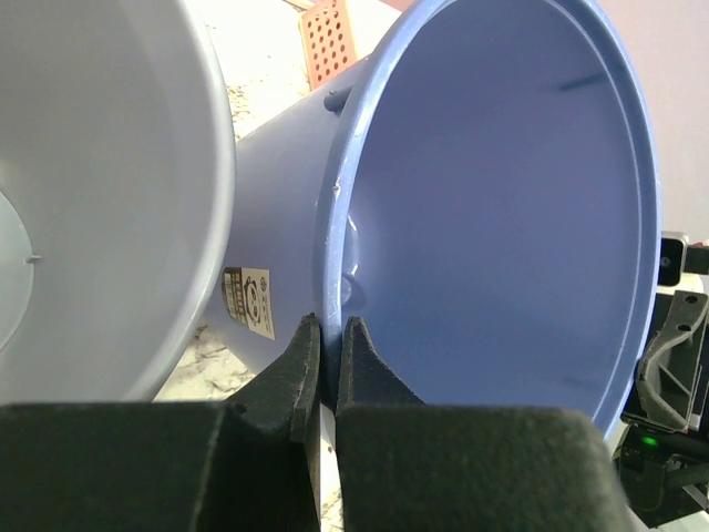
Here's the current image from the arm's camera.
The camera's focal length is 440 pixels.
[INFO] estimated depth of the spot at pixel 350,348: 111 mm
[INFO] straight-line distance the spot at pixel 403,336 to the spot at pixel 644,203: 179 mm
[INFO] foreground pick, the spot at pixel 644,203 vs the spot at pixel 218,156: The spot at pixel 218,156
